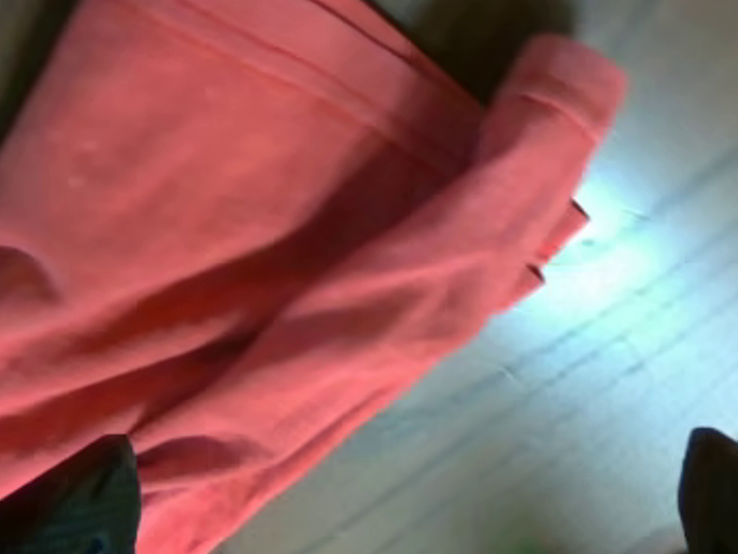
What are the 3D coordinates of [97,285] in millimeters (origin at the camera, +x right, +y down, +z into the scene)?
(-71, 2, 185)

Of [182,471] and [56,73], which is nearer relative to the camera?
[56,73]

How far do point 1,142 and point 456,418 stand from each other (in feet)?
0.54

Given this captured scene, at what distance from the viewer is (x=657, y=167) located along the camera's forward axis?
19.7cm

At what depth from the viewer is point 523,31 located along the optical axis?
17.1 cm

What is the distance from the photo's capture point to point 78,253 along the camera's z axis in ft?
0.60

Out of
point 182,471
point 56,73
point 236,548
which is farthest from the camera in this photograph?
point 236,548

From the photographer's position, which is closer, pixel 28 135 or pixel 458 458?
pixel 28 135

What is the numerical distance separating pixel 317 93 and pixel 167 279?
0.06 meters

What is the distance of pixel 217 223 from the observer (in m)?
0.18

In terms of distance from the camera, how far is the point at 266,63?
6.58 inches

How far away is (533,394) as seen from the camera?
0.24 meters

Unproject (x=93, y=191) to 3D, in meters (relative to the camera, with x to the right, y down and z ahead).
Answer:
(-0.069, -0.022, 0.177)

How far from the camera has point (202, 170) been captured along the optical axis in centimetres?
17.9

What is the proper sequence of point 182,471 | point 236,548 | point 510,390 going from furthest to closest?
1. point 236,548
2. point 510,390
3. point 182,471

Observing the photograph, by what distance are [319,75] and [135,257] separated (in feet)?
0.22

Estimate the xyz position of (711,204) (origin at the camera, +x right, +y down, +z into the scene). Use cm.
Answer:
(10.5, -2.2, 20.5)

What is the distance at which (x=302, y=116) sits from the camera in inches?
6.94

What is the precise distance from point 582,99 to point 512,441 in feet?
0.46

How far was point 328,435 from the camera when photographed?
0.738ft

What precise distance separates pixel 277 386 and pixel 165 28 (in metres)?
0.10

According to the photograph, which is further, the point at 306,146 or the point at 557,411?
the point at 557,411

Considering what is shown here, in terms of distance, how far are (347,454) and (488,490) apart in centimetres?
5.9
